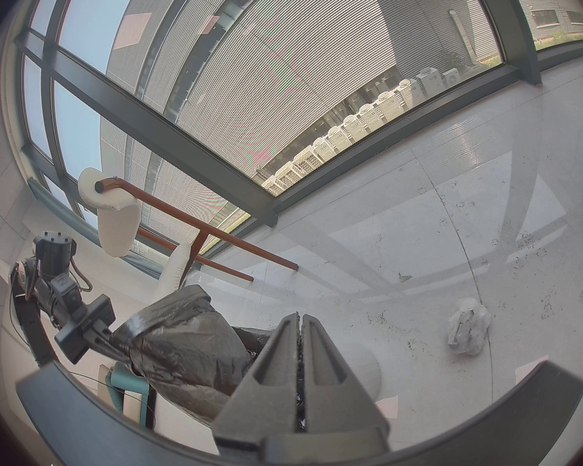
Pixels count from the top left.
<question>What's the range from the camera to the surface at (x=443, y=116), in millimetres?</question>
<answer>392 mm</answer>
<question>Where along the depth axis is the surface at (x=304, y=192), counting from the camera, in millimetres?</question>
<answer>849 mm</answer>
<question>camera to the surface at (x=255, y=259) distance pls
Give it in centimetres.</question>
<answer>96.5 cm</answer>
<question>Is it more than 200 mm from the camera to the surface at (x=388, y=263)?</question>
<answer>Yes</answer>
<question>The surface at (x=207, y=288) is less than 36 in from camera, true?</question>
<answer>No</answer>
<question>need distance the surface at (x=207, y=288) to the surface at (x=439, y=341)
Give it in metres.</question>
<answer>1.584 m</answer>
